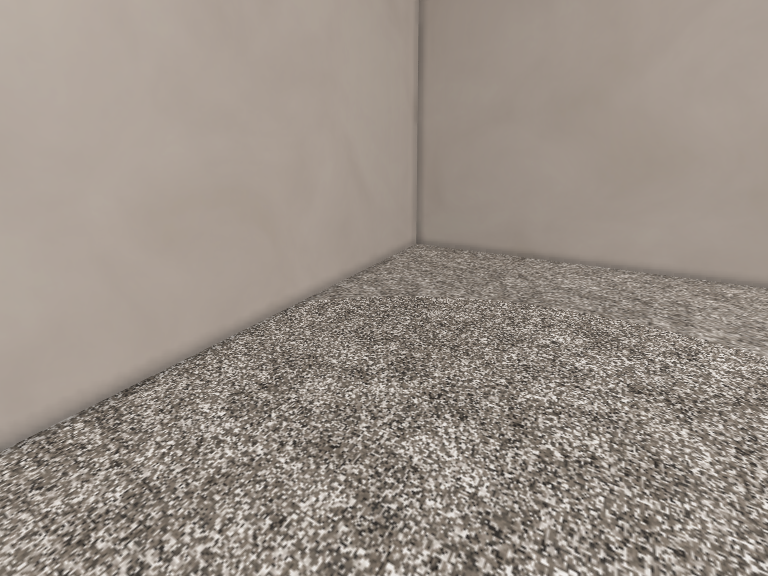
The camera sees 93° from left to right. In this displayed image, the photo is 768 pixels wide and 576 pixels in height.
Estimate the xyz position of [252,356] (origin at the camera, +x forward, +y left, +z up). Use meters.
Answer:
(0.842, 0.302, -0.157)

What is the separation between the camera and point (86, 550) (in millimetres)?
442

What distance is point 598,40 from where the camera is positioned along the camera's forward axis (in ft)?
3.83

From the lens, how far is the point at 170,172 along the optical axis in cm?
74.0

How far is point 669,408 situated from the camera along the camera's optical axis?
650 millimetres

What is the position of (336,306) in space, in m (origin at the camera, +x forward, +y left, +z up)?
(1.092, 0.142, -0.055)

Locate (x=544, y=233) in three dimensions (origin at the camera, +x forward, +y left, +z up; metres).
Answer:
(1.438, -0.630, 0.214)

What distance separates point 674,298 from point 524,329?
1.760 ft

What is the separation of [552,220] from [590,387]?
868 mm

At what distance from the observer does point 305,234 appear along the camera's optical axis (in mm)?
1101

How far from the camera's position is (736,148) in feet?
3.55

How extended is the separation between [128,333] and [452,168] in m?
1.29

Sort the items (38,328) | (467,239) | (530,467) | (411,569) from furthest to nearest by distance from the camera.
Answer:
(467,239), (38,328), (530,467), (411,569)

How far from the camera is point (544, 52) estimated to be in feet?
4.11

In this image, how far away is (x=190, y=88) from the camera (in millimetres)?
744

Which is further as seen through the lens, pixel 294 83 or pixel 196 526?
pixel 294 83

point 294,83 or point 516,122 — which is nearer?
point 294,83

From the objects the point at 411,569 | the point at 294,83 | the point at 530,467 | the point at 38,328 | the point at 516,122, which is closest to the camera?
the point at 411,569

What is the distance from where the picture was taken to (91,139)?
621mm

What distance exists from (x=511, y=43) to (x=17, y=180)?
1.43 m

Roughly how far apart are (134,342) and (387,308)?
613 millimetres

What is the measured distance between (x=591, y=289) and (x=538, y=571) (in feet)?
3.14

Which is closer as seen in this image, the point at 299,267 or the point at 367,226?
the point at 299,267
